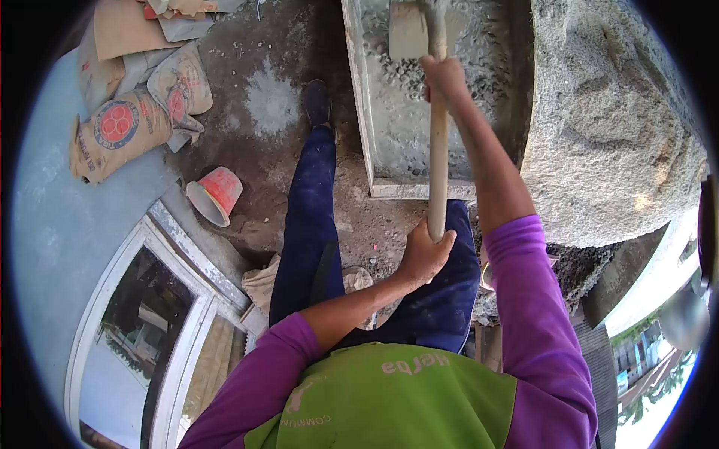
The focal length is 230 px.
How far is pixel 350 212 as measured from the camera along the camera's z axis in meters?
1.12

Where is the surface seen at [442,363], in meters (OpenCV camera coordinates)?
(0.084, 0.143, 0.213)

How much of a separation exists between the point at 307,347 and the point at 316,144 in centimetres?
60.6

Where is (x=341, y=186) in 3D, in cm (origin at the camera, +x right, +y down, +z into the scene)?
(-10.8, -21.1, 101.7)

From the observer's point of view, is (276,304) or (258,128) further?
(258,128)

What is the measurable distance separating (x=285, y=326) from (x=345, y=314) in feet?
0.32

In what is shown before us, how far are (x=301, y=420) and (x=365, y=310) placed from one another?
21.6cm

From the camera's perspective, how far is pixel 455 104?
30.3cm

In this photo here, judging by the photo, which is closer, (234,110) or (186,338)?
(234,110)

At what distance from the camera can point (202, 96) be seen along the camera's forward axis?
677mm

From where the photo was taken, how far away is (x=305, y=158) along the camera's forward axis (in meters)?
0.66

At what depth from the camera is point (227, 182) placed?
90.0 centimetres

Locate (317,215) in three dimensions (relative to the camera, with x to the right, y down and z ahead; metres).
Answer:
(-0.115, -0.043, 0.534)

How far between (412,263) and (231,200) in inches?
36.75

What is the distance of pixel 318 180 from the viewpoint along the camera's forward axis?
0.63 m

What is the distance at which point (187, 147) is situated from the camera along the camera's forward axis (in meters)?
0.92

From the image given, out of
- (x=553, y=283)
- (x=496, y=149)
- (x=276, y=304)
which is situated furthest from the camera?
(x=276, y=304)

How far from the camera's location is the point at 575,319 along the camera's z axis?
47.35 inches

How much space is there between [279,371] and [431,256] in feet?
0.97

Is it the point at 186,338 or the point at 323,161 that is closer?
the point at 323,161

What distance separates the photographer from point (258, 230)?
1182 mm

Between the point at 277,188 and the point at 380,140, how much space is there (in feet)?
1.99

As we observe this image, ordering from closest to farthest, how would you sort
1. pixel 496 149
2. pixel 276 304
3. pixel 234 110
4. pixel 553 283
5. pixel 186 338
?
pixel 553 283, pixel 496 149, pixel 276 304, pixel 234 110, pixel 186 338
